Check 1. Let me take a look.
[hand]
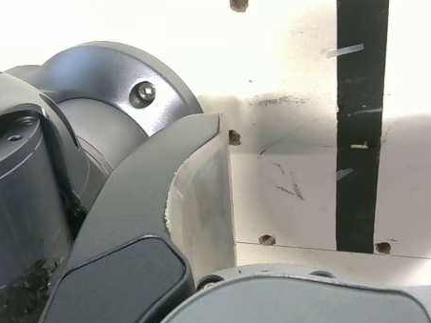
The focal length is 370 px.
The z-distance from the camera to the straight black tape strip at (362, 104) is 170 millimeters.
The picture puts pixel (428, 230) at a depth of 194 millimeters.
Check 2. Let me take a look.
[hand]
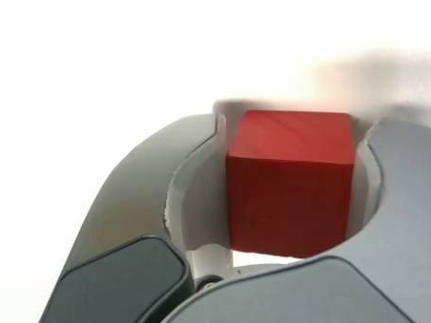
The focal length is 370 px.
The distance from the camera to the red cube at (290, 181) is 114 millimeters.
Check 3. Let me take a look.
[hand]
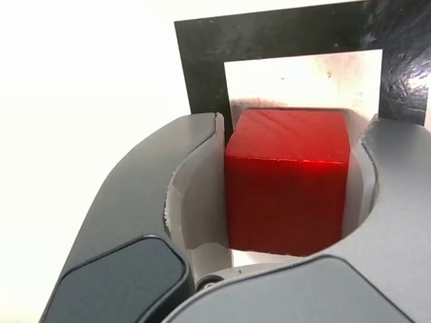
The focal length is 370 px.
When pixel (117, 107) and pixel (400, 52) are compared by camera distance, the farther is pixel (117, 107).
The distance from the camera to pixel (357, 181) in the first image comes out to 191 millimeters.
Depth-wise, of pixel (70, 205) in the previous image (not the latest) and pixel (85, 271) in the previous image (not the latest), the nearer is pixel (85, 271) in the previous image (not the latest).
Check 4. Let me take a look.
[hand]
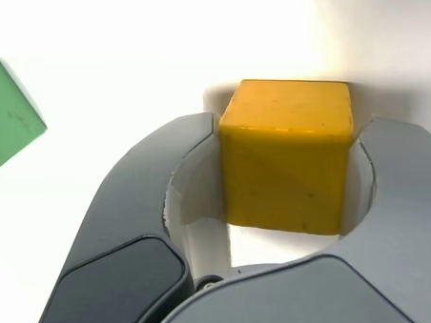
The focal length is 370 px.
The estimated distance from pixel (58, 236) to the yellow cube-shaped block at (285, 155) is 173 millimeters.
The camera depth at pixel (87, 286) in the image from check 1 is 68 millimeters.
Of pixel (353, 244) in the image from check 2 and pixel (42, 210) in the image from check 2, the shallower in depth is pixel (353, 244) in the image from check 2.
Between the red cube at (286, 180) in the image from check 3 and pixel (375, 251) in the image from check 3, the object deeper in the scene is the red cube at (286, 180) in the image from check 3.
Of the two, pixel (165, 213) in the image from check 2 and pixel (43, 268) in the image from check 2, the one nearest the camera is pixel (165, 213) in the image from check 2.
